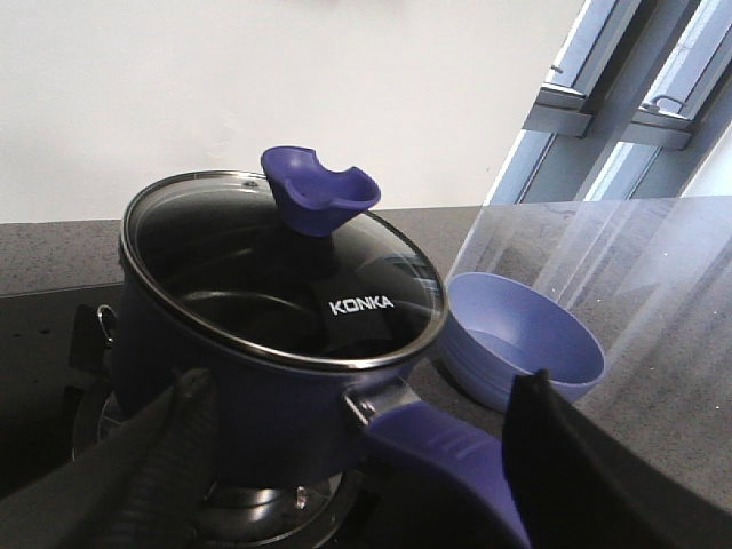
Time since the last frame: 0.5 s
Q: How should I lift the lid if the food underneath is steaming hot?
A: Hold it by the knob on top and tilt it away from you so the steam escapes on the far side.
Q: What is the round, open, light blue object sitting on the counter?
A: It is a bowl.
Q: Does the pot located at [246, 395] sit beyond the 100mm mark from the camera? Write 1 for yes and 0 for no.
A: 1
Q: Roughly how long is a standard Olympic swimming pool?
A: 50 metres
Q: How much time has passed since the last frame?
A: 0.5 seconds
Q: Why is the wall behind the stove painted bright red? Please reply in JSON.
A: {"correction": "The wall behind the stove is not red; it is plain white or off-white."}
